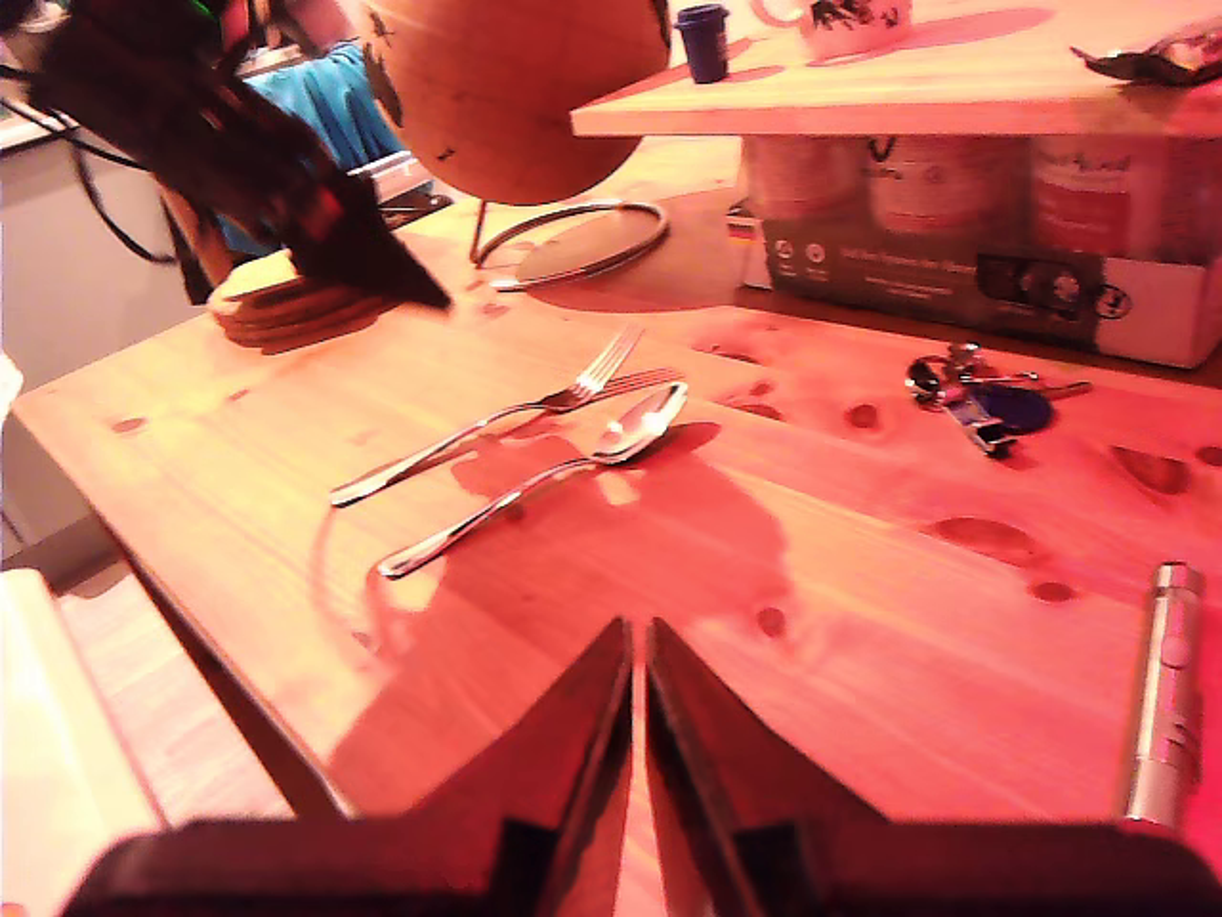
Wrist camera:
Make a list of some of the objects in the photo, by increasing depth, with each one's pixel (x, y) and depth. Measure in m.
1. silver pen: [1167, 751], 0.253 m
2. crumpled foil wrapper: [1190, 56], 0.348 m
3. bunch of keys: [991, 411], 0.433 m
4. metal spoon: [650, 419], 0.477 m
5. cardboard box: [1003, 283], 0.484 m
6. metal fork: [602, 367], 0.584 m
7. terracotta pot: [484, 94], 0.640 m

